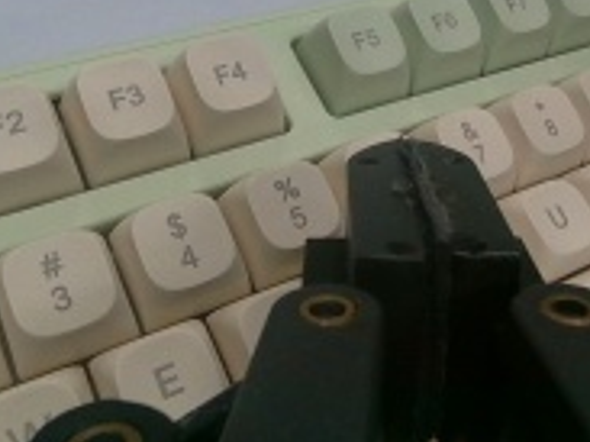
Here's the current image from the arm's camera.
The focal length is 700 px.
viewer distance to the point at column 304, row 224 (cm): 11.5
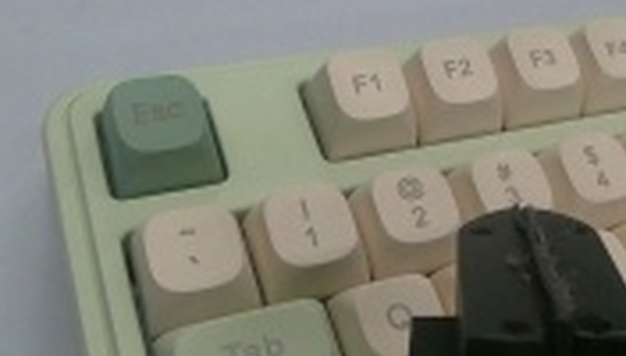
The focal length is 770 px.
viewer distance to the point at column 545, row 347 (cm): 7.4
